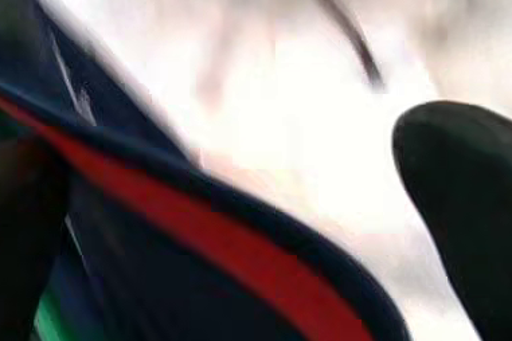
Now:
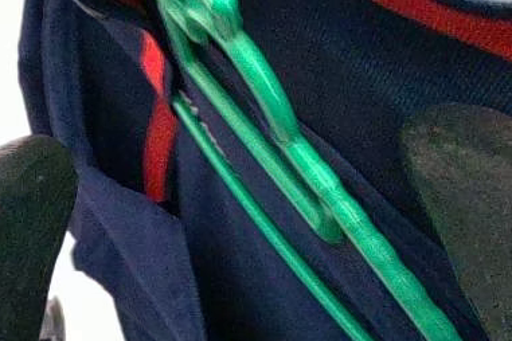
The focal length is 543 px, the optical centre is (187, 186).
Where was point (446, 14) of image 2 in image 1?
moved
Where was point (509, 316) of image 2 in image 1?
on the gripper
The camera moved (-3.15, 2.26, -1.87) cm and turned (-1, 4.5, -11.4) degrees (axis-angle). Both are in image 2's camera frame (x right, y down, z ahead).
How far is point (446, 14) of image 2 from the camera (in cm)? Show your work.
Match in image 1: it moved, so can't triangulate
Depth ≈ 9.3 cm
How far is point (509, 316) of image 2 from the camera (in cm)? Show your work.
Match in image 1: it moves with the camera, so can't triangulate
Depth ≈ 7.6 cm
